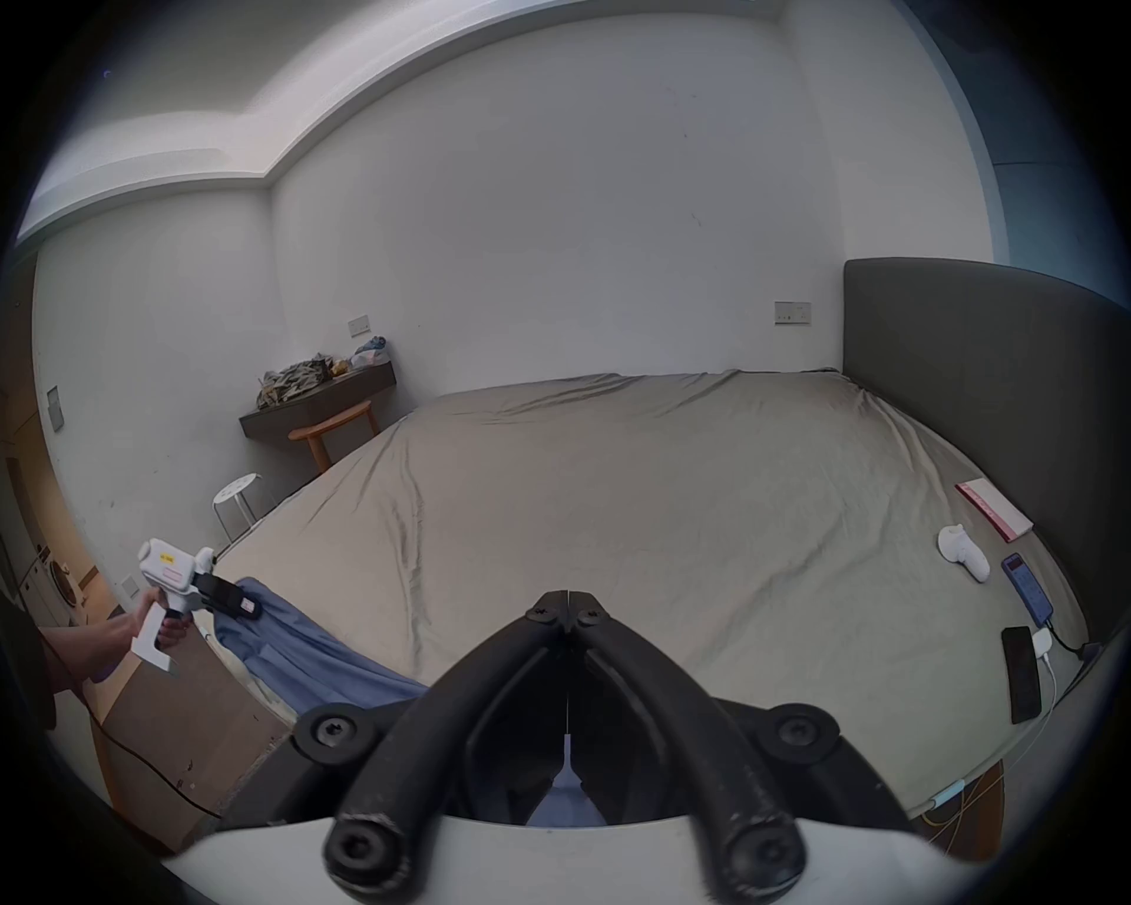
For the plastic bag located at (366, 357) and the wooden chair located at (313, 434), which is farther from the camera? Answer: the plastic bag
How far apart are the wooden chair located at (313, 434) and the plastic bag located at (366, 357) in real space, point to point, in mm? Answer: 594 millimetres
